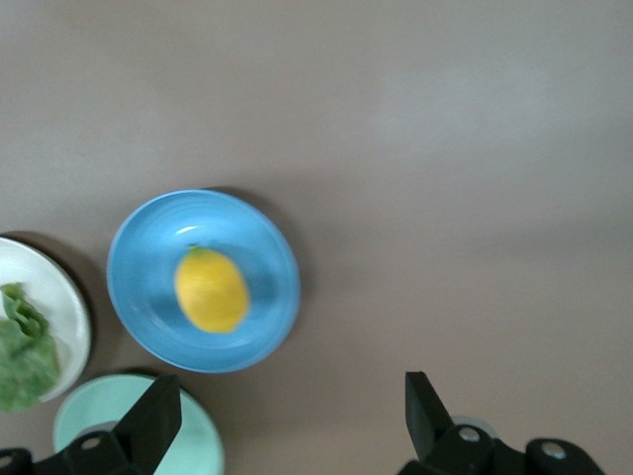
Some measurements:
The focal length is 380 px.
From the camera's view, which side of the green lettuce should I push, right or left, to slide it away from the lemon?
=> right
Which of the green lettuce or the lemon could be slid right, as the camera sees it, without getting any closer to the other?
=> the lemon
